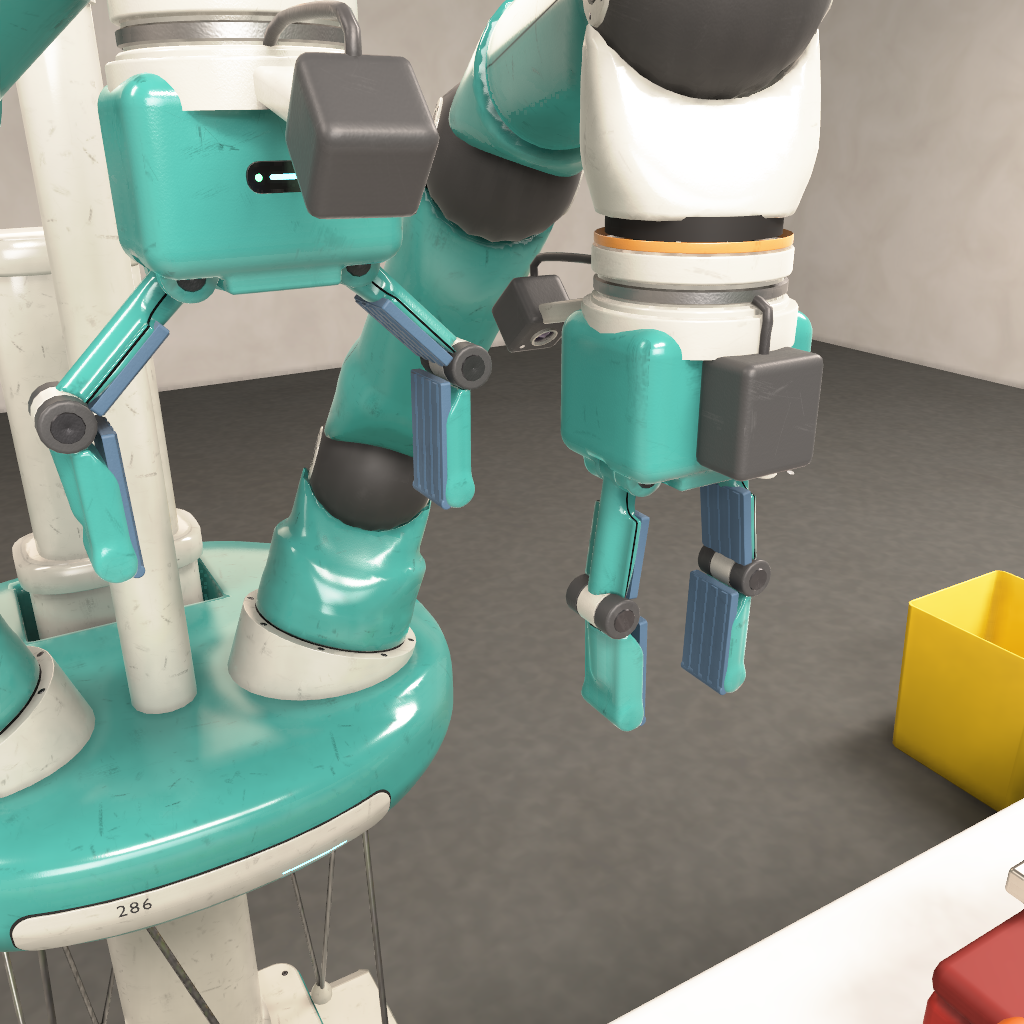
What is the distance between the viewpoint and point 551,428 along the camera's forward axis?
4427 millimetres

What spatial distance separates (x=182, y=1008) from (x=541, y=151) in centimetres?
107.4

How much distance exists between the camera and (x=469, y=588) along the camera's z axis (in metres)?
2.92

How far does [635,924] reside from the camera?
169.2 cm

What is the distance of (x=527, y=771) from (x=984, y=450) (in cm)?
292.4

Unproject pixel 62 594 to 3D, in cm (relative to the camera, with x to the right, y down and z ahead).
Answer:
(-42.2, 7.8, 90.0)

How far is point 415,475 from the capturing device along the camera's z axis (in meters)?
0.34

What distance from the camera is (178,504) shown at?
358.3 cm

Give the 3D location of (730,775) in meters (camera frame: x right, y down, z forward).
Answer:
(0.473, 0.571, 2.074)

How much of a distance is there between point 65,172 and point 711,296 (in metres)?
0.51

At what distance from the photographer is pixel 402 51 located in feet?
16.95

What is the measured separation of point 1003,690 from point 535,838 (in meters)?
0.96

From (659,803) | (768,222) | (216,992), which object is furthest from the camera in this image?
(659,803)

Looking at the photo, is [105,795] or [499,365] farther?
[499,365]

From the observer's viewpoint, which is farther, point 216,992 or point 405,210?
point 216,992

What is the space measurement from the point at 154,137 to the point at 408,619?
0.63m

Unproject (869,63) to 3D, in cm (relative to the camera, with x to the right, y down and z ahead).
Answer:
(201.7, -253.1, 540.2)

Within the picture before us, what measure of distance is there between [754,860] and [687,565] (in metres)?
1.32

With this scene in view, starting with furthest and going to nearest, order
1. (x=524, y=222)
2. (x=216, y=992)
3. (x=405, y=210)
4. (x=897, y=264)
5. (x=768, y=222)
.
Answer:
(x=897, y=264) > (x=216, y=992) > (x=524, y=222) > (x=768, y=222) > (x=405, y=210)

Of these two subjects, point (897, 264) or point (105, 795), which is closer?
point (105, 795)

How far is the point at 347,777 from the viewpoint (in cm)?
72.9

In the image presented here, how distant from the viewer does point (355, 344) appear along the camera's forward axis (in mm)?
716

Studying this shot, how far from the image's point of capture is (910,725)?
82.76 inches
